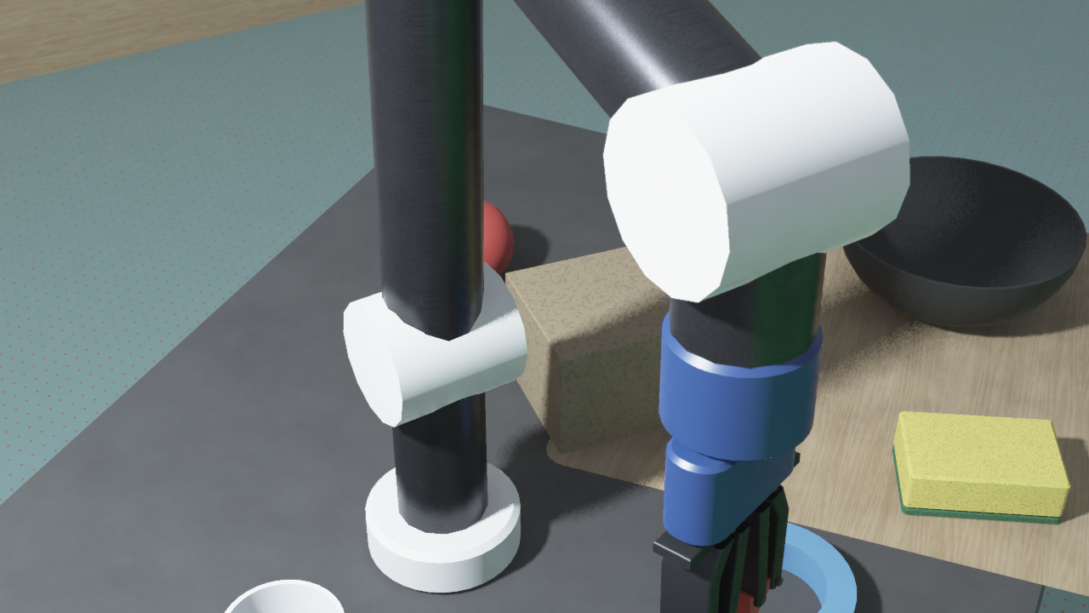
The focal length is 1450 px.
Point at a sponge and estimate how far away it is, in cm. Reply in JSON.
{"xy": [979, 467], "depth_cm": 97.7}
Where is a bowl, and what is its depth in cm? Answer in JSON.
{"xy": [971, 244], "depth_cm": 123.5}
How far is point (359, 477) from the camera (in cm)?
102.0
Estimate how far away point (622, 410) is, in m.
1.037
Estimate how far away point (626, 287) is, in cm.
105.7
